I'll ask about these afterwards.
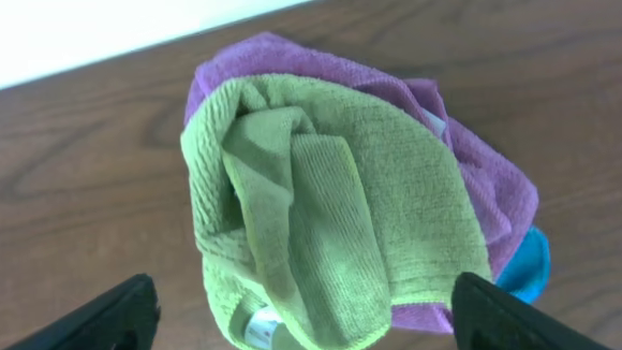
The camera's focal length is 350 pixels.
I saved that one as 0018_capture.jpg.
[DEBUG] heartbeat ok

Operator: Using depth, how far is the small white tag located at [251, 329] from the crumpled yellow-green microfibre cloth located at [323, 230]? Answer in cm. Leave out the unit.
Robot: 6.9
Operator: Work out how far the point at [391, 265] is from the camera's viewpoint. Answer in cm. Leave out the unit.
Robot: 18.8
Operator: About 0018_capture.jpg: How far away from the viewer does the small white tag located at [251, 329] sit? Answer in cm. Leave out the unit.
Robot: 18.8
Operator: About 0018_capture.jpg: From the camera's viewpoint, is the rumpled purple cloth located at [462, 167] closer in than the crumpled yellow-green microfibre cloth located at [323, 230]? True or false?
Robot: False.
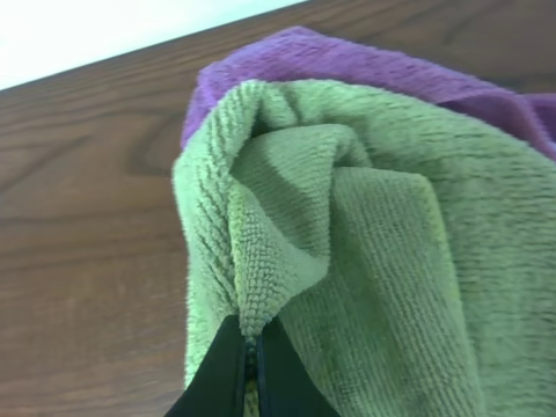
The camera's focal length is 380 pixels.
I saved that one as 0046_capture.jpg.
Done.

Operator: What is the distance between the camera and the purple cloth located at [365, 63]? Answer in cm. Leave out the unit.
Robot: 16.8
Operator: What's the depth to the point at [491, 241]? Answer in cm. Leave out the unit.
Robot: 13.1
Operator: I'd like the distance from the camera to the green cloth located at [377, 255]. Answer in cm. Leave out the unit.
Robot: 11.4
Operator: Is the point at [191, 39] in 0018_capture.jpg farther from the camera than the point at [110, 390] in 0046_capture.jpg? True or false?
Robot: True.
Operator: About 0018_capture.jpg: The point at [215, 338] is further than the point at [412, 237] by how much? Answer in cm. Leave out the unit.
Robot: 5.2
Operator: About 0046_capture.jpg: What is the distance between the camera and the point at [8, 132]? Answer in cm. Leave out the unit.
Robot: 27.4
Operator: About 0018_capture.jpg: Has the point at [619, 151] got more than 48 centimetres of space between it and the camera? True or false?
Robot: False.
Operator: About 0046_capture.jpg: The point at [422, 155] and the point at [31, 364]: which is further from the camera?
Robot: point at [31, 364]
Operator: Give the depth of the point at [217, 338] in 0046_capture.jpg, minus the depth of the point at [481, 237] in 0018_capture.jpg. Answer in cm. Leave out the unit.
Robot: -10.8
